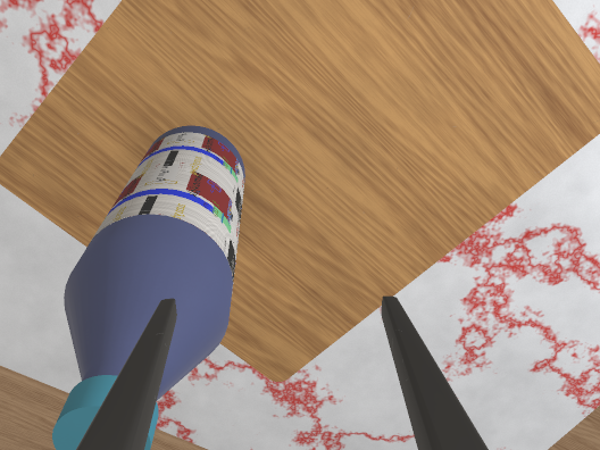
Estimate how far from the lens the bottle seen at (151, 264) is. (in centimeters) I'd say 20.0 cm.
Estimate how far from the lens the spot at pixel (385, 126) is. (in centimeters) I'd say 35.0 cm.
Estimate how far from the lens the spot at pixel (263, 281) is. (in centimeters) I'd say 40.1 cm.
Estimate how far from the lens the spot at pixel (107, 31) is. (in centimeters) I'd say 31.3 cm.
Estimate how far from the lens the spot at pixel (200, 201) is. (in centimeters) I'd say 25.0 cm.
Estimate how far from the lens the spot at pixel (521, 434) is. (in centimeters) I'd say 49.0 cm.
